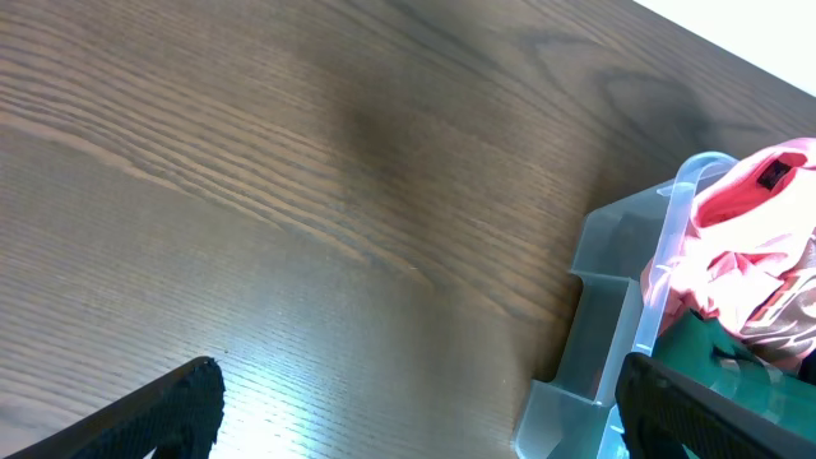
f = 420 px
Query: tool tip to the container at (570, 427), in tool frame
In inches, please.
Result: right by 4.7 inches, down by 7.6 inches, forward by 5.4 inches
Query: Does the end effector have to travel left to line up with the pink garment at (752, 223)?
Result: no
Query: Distance the end effector must still advance to draw level with the pink garment at (752, 223)? In inches, please.
Result: 5.9 inches
